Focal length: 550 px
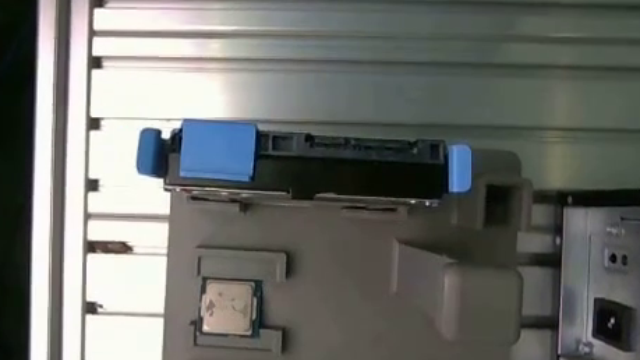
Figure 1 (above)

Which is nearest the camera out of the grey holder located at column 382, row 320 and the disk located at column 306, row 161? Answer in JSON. {"value": "disk"}
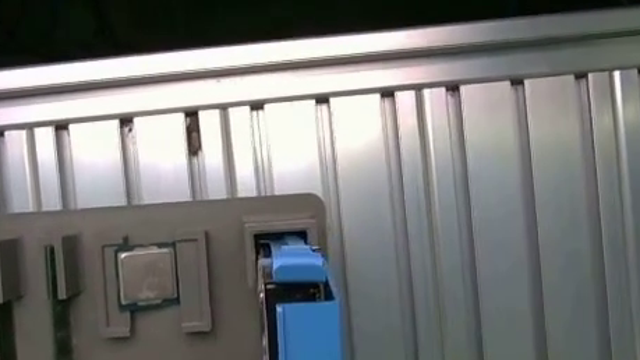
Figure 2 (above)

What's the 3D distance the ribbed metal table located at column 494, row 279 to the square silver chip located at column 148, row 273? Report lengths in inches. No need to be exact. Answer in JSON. {"value_in": 8}
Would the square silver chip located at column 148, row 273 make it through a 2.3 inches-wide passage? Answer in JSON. {"value": true}
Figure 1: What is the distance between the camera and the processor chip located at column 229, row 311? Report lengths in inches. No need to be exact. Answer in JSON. {"value_in": 13}
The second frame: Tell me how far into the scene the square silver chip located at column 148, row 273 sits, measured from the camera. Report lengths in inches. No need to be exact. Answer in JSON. {"value_in": 13}
